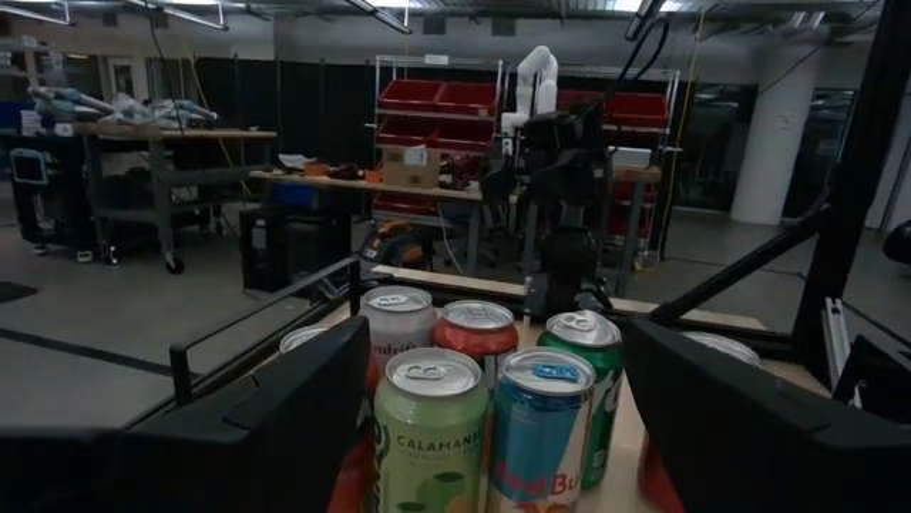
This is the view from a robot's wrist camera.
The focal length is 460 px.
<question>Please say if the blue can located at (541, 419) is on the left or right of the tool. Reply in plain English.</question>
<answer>The side of the gripper that the blue can located at (541, 419) is on is the right.</answer>
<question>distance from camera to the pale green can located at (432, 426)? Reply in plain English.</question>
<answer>The estimated depth of the pale green can located at (432, 426) from the camera is 9.6 inches.</answer>
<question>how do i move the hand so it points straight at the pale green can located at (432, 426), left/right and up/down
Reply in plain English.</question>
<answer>Getting the TCP in line with the pale green can located at (432, 426) takes 1.0 inches left and 4.3 inches down.</answer>
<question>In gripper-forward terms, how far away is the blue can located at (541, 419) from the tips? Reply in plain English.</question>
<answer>The remaining forward travel before the fingers are even with the blue can located at (541, 419) is 3.8 inches.</answer>
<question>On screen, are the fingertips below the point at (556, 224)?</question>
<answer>Yes.</answer>
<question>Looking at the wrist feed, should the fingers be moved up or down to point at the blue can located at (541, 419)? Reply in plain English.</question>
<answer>In the camera picture, the vertical way to aim at the blue can located at (541, 419) is down.</answer>
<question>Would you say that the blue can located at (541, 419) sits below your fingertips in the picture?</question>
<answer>Yes.</answer>
